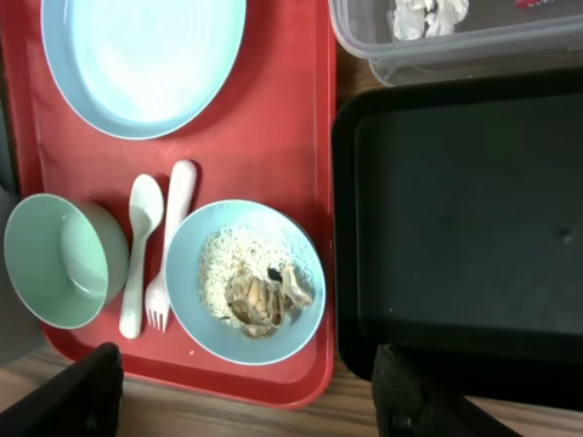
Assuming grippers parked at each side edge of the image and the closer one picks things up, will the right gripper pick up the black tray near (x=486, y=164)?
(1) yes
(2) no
(1)
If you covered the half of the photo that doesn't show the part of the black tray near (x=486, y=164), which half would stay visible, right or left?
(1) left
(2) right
(2)
